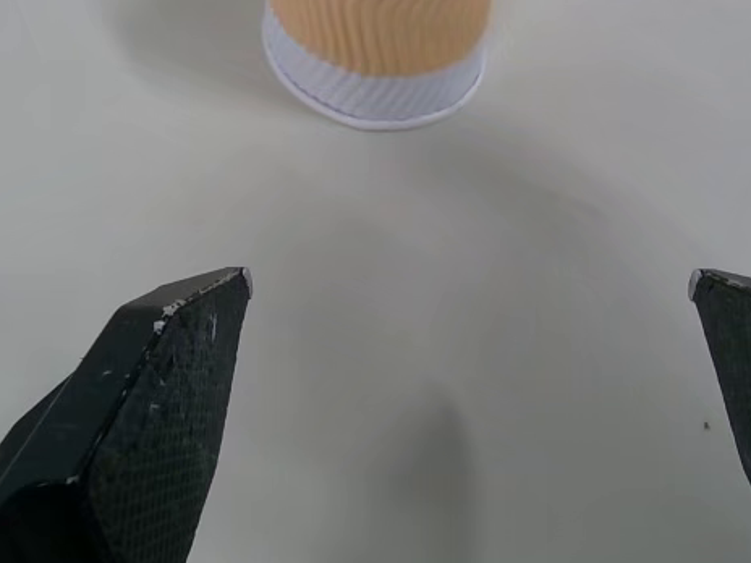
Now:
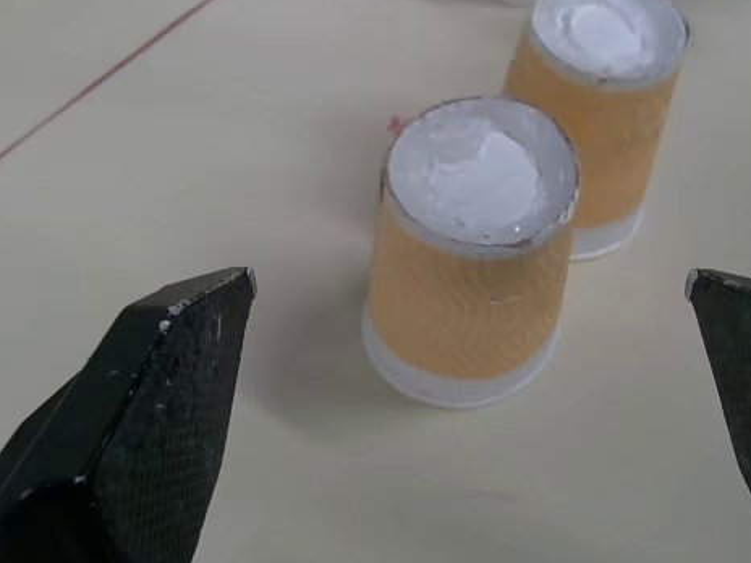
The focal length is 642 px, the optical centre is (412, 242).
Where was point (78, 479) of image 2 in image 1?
on the gripper
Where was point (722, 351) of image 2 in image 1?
on the gripper
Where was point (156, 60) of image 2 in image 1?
out of view
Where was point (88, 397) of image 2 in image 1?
on the gripper
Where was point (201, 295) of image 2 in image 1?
on the gripper
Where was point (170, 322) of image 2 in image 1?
on the gripper
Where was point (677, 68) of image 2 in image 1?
out of view
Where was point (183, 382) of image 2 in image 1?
on the gripper
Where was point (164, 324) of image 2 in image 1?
on the gripper
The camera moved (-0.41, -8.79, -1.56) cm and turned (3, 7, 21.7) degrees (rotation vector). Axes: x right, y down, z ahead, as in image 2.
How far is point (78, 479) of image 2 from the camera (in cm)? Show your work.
Same point in image 1: it moves with the camera, so can't triangulate
Estimated depth ≈ 5.6 cm
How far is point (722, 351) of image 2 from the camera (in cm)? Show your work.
Same point in image 1: it moves with the camera, so can't triangulate
Estimated depth ≈ 9.3 cm
